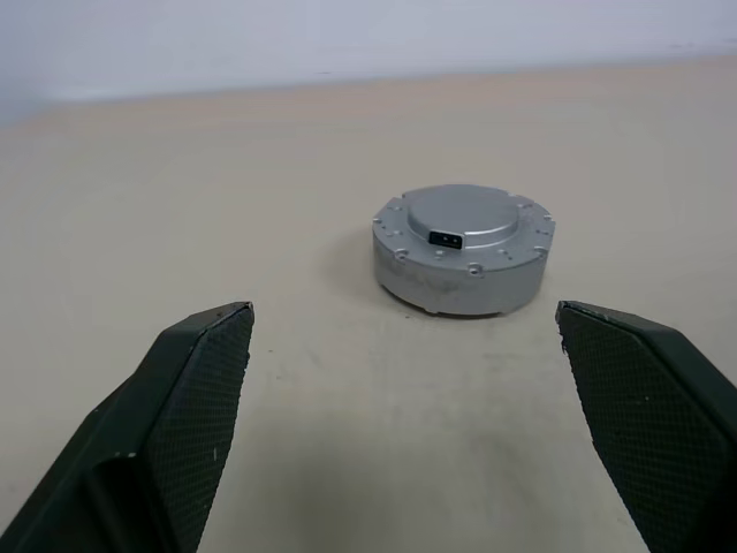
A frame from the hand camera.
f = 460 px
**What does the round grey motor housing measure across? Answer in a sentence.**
The physical width of the round grey motor housing comes out to 79 mm.

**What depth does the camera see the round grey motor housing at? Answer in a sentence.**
Along the camera's viewing axis, the round grey motor housing is 199 mm out.

